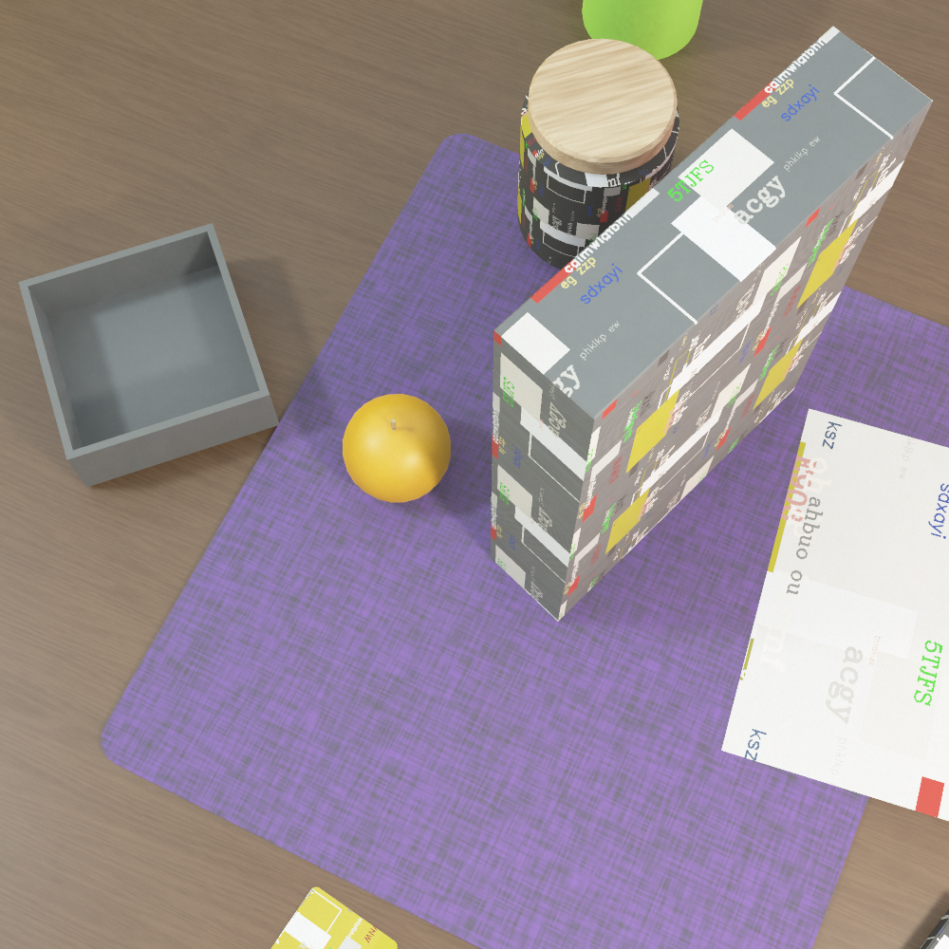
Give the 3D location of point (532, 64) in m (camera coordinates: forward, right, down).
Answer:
(0.935, 0.038, -0.267)

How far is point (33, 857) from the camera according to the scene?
75.3cm

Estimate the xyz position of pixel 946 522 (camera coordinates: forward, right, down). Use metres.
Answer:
(0.815, 0.268, 0.027)

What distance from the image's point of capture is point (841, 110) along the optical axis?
1.910 feet

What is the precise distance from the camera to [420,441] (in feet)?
2.554

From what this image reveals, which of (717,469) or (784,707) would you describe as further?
(717,469)

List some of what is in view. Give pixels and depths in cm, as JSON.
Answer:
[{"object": "jar", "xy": [591, 143], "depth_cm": 76.4}, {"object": "tray", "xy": [146, 355], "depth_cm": 85.3}]

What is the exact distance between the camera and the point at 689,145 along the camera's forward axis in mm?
911

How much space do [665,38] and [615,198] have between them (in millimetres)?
184

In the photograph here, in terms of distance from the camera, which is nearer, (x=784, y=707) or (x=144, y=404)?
(x=784, y=707)

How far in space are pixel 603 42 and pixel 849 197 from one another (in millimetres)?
244

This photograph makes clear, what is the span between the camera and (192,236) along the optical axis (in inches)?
33.01

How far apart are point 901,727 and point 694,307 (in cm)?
33.3

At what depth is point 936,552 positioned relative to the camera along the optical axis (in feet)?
2.654

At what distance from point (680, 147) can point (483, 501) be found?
0.271 metres

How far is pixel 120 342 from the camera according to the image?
85.7 cm

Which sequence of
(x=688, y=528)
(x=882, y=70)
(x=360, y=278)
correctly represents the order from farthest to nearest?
1. (x=360, y=278)
2. (x=688, y=528)
3. (x=882, y=70)

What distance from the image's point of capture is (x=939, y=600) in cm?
79.9
